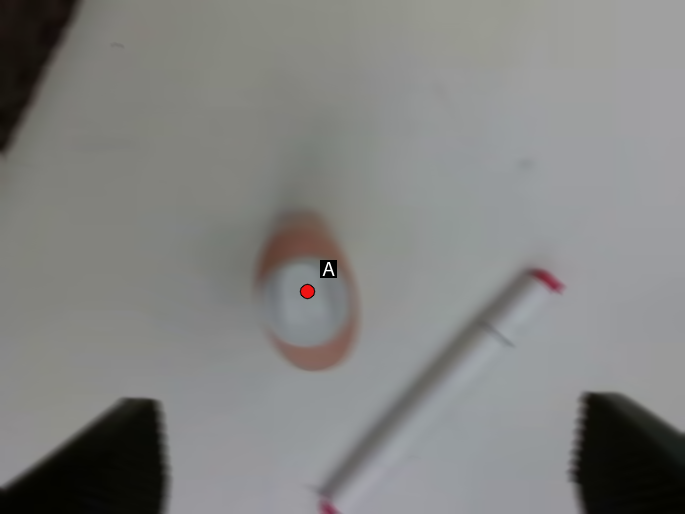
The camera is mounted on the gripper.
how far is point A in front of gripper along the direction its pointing 2.1 inches more.
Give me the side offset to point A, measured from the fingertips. Estimate: 0.5 inches to the left.
